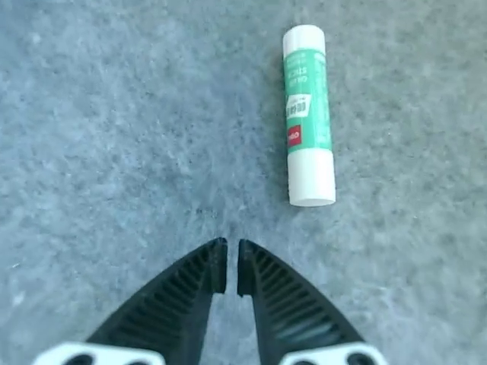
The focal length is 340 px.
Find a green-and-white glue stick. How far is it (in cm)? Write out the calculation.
Location: (308, 114)
Edges: (304, 24), (312, 206)
Size in pixels = √((312 - 304)² + (206 - 24)²) = 182 px
True size ≈ 8.6 cm
Depth = focal length · true size / size in pixels = 340 · 8.6 / 182 = 16.1 cm
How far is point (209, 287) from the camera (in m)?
0.112
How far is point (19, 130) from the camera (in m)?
0.153
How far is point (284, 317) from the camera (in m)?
0.089
